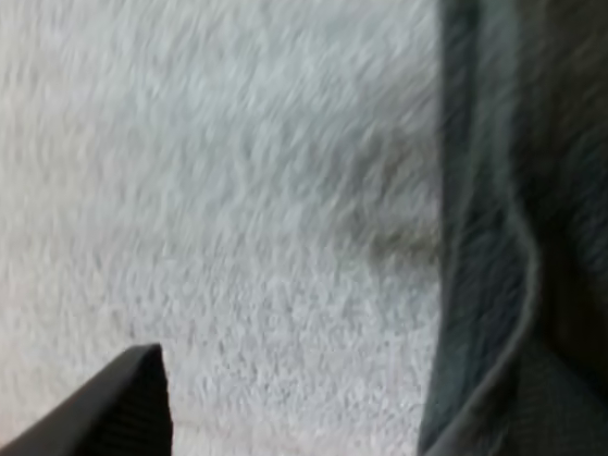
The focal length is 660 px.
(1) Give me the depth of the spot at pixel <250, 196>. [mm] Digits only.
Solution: 187
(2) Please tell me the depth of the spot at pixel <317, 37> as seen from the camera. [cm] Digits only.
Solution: 16.7
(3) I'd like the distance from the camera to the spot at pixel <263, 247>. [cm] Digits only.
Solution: 18.8
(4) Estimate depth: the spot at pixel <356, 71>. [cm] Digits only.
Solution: 16.3
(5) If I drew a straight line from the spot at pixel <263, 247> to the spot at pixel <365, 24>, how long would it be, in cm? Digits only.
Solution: 6.6
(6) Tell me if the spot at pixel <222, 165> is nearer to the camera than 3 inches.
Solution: Nope.
